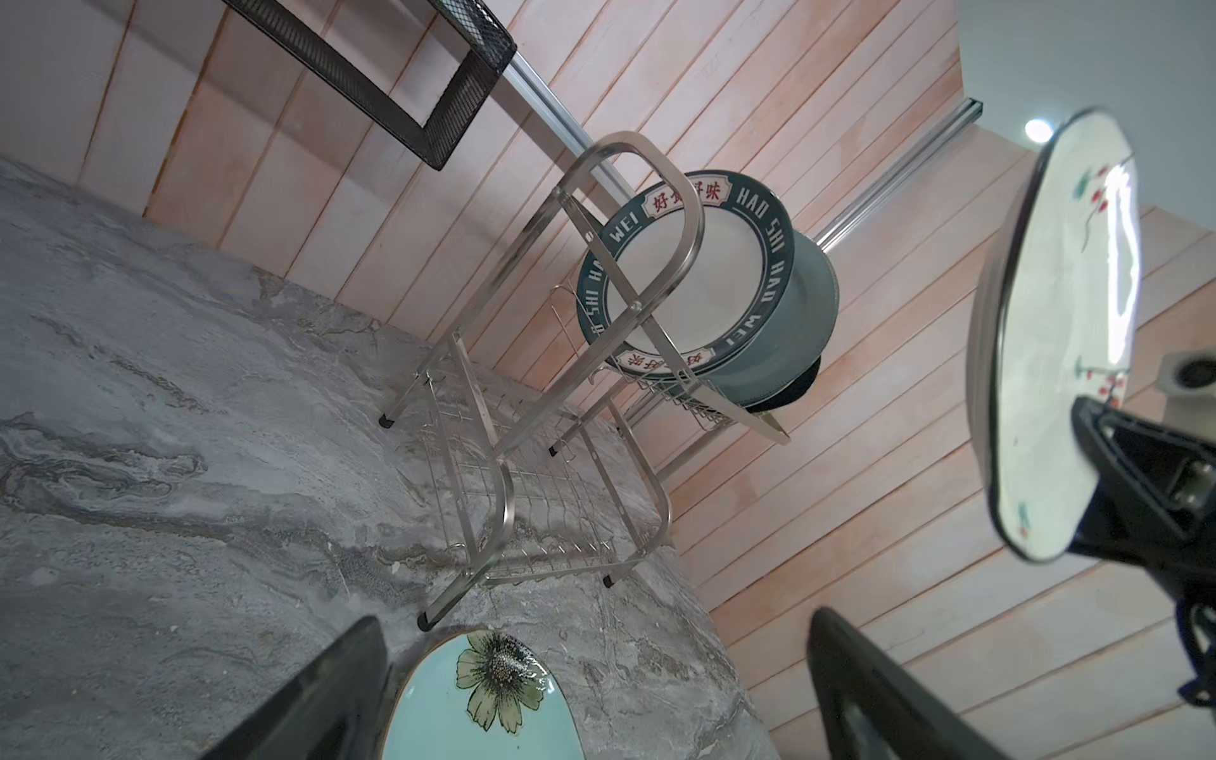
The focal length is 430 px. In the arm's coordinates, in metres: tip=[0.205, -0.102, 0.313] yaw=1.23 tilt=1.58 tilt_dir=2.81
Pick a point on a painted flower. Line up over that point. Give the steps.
Painted flower: at (500, 669)
Where the gripper would land: below the picture
Error right in the picture ≈ 0.142 m
Error up in the picture ≈ 0.192 m
Picture right, in the arm's axes = (cos(yaw), sin(yaw)) = (cos(1.23), sin(1.23)) = (0.334, 0.942)
Picture up, in the arm's axes = (-sin(yaw), cos(yaw)) = (-0.942, 0.334)
Move = error right × picture right + error up × picture up = 0.142 × (0.334, 0.942) + 0.192 × (-0.942, 0.334) = (-0.133, 0.198) m
New position = tip + move = (0.205, -0.102) + (-0.133, 0.198) = (0.072, 0.096) m
Distance to move = √((-0.133)² + 0.198²) = 0.239 m
Lined up before the move (within 0.02 m)? 0.239 ≥ 0.02, so no
